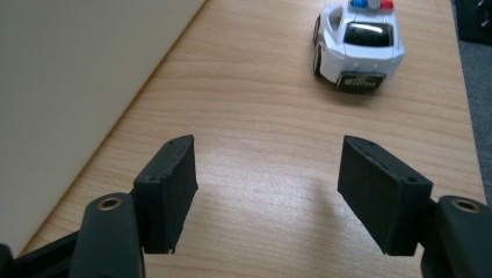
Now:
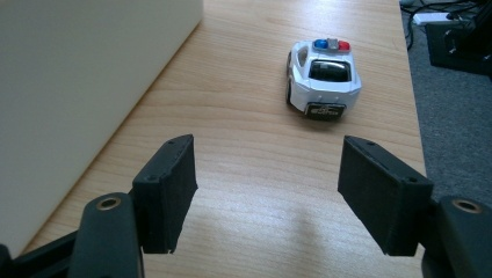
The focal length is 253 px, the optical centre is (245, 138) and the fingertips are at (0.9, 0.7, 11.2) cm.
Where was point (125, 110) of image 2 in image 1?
[137, 87]
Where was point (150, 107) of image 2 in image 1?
[165, 79]
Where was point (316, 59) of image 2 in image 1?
[352, 21]
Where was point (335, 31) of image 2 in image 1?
out of view
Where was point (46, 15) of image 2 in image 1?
out of view
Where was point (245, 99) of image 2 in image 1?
[268, 70]
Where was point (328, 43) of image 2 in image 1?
[368, 1]
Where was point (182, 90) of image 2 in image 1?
[199, 61]
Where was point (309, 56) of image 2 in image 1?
[344, 18]
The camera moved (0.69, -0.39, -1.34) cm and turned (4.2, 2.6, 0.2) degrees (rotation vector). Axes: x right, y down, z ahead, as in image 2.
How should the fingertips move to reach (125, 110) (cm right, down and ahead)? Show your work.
Same point in image 1: (137, 87)
Lens distortion: small
Without the rotation = (137, 87) rotated by (-4.2, -2.6, -0.2) degrees = (124, 106)
Disparity in y = 106 - 110 = -4 px, too small to triangulate
Estimated depth: about 15.7 cm
Right of the camera = (x - centre x) * depth / focal length = (125 - 245) * 15.7 / 253 = -7.4 cm
Down from the camera = (y - centre y) * depth / focal length = (110 - 138) * 15.7 / 253 = -1.7 cm
Offset = (right, down, depth) - fingertips = (-7.4, -1.7, 15.7) - (0.9, 0.7, 11.2) = (-8.3, -2.4, 4.5) cm
Between the fingers? no
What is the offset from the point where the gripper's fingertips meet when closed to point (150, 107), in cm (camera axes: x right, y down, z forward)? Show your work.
Same point in image 1: (165, 79)
Lens distortion: small
Without the rotation = (165, 79) rotated by (-4.2, -2.6, -0.2) degrees = (153, 98)
Disparity in y = 98 - 107 = -9 px, too small to triangulate
Estimated depth: about 16.9 cm
Right of the camera = (x - centre x) * depth / focal length = (150 - 245) * 16.9 / 253 = -6.3 cm
Down from the camera = (y - centre y) * depth / focal length = (107 - 138) * 16.9 / 253 = -2.1 cm
Offset = (right, down, depth) - fingertips = (-6.3, -2.1, 16.9) - (0.9, 0.7, 11.2) = (-7.2, -2.8, 5.7) cm
Between the fingers? no
